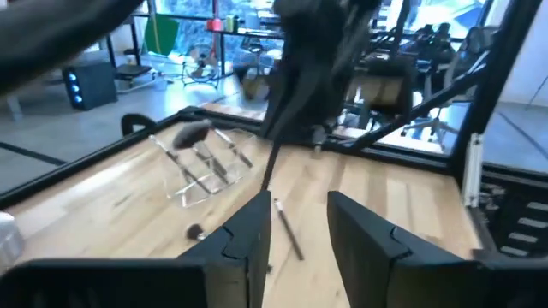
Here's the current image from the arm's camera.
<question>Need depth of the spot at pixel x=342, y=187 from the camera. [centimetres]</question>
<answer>56.6</answer>
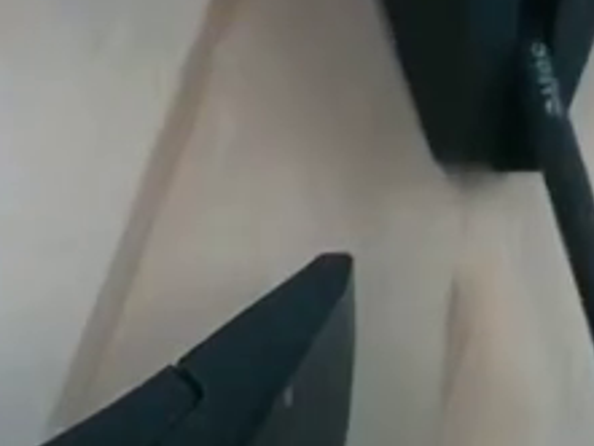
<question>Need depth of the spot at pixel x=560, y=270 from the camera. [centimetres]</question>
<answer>13.2</answer>
